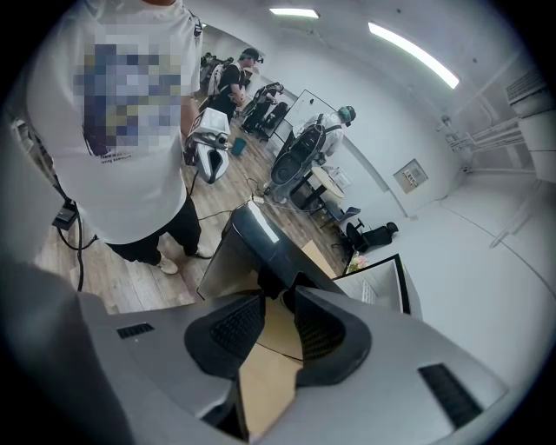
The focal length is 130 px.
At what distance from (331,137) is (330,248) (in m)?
1.916

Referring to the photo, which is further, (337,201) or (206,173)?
(337,201)

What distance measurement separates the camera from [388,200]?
2227 mm

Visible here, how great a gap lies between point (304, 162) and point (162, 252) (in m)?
1.819

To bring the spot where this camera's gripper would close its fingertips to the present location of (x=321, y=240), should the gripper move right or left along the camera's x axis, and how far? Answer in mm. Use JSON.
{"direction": "right", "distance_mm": 783}

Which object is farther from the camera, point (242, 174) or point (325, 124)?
point (242, 174)

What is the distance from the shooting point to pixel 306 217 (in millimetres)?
2515

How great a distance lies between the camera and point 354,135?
87.19 inches

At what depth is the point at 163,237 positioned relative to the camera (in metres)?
0.985

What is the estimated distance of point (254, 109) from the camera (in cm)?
265.2

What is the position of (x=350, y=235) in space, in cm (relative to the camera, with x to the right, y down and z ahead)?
(135.0, 21.8, 232.9)

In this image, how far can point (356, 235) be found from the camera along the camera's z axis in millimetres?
2405

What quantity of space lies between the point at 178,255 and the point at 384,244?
120.83 inches

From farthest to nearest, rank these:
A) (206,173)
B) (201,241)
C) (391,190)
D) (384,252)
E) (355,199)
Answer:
(355,199) > (391,190) > (384,252) > (201,241) > (206,173)

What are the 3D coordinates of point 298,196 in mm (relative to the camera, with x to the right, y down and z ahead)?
(394, -591, 2744)

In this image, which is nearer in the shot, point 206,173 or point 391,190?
point 206,173

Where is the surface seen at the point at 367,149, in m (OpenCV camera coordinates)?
(1.776, -1.542, 2.170)

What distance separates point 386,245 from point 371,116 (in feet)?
8.399

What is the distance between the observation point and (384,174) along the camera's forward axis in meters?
2.128

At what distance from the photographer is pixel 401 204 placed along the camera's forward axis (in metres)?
2.065

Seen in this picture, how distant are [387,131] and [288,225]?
268.0 centimetres

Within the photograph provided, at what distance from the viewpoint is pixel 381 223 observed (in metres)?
2.427

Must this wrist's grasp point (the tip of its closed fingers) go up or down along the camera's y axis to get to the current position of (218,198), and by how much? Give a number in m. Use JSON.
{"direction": "up", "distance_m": 0.384}

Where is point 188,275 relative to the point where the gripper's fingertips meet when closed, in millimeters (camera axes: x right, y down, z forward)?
(-802, 392, 869)

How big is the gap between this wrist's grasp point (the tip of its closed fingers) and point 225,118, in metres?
0.421

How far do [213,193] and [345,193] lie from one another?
2662 mm

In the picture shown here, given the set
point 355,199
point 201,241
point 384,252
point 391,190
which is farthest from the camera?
point 355,199
